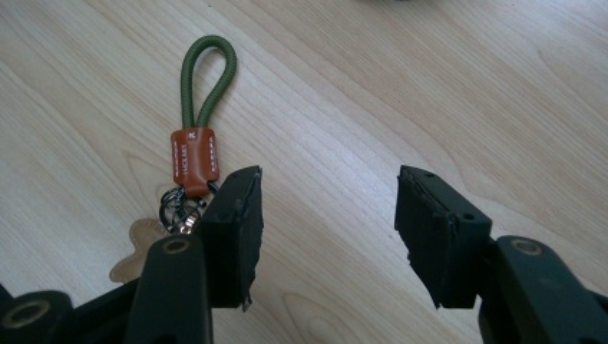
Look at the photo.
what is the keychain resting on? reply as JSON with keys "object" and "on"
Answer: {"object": "keychain", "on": "light wood-grain surface"}
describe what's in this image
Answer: A keychain with a green cord loop and a brown leather-look band lies on a light wood-grain surface, with two black gripper fingers reaching in from the bottom.
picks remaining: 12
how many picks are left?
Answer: There are 12 picks left.
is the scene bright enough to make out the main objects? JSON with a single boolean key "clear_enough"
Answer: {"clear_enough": true}
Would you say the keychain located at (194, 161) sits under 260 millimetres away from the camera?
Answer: Yes.
